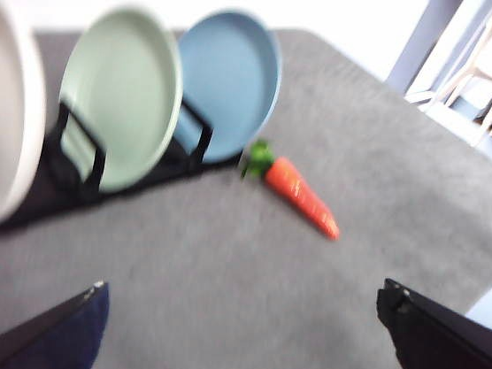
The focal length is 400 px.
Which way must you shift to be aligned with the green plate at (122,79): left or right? left
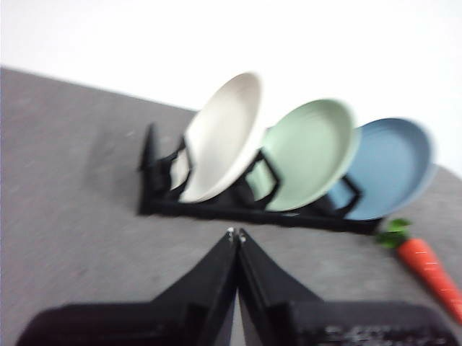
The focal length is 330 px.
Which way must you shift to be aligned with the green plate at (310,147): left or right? right
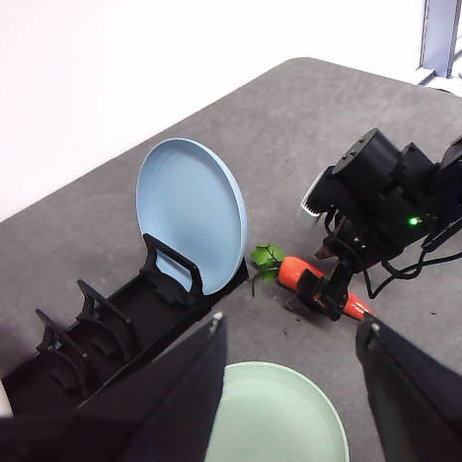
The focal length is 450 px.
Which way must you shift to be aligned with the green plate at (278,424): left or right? left
